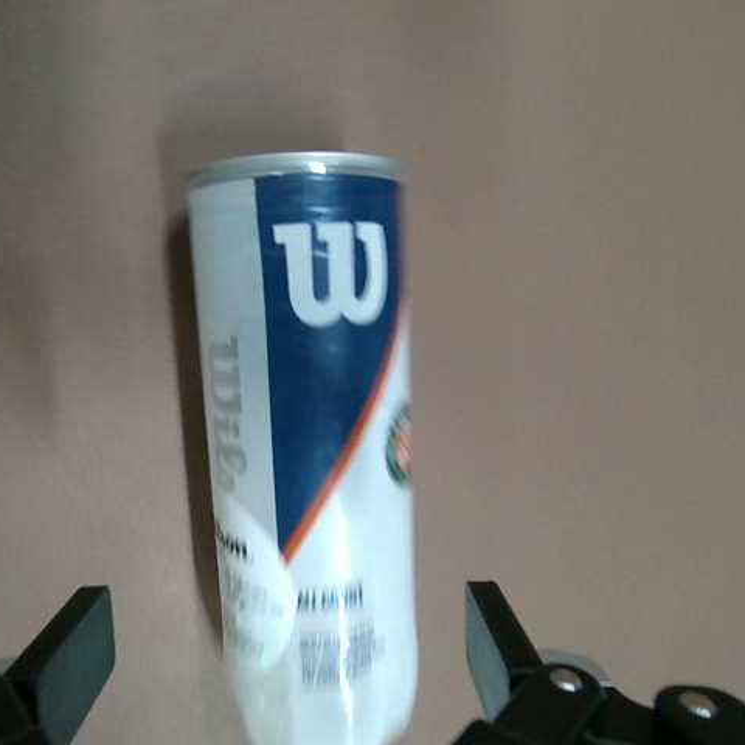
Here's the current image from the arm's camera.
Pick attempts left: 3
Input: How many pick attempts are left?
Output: There are 3 pick attempts left.
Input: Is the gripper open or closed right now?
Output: The gripper is open, with its two jaws spread well apart.
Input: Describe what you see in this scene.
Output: A white and blue cylindrical container with an orange stripe and a large white W stands out against a plain beige-brown surface. Dark gripper jaws show at the lower left and lower right corners. The container casts a soft shadow to its left.
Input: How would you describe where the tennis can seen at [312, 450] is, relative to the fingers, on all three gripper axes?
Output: Right 6mm; up 32mm; forward 31mm
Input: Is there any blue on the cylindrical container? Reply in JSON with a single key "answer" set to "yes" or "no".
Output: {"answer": "yes"}
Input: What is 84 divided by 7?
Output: 84 divided by 7 is 12.
